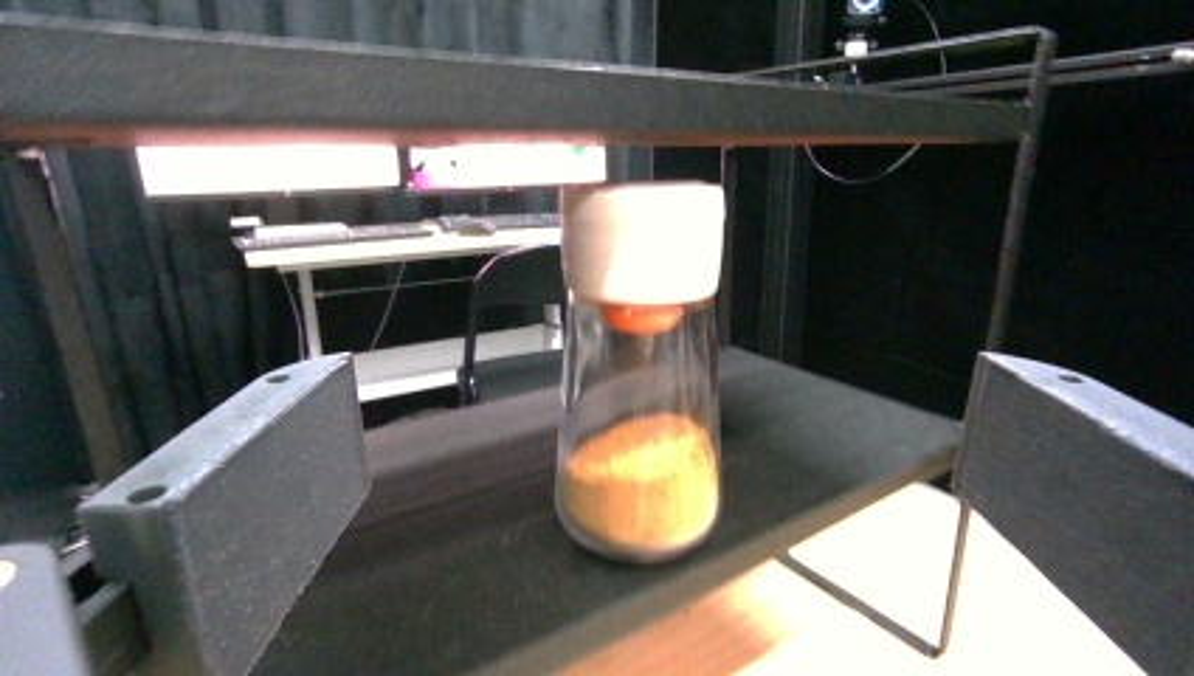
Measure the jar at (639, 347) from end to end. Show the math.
Actual size: about 13.9 cm
Endpoints: (637, 561), (641, 184)
Apparent size = sqrt((641 - 637)^2 + (561 - 184)^2) = 377 px
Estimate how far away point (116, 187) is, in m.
1.554
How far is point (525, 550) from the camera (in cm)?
24.4
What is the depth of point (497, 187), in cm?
179.9
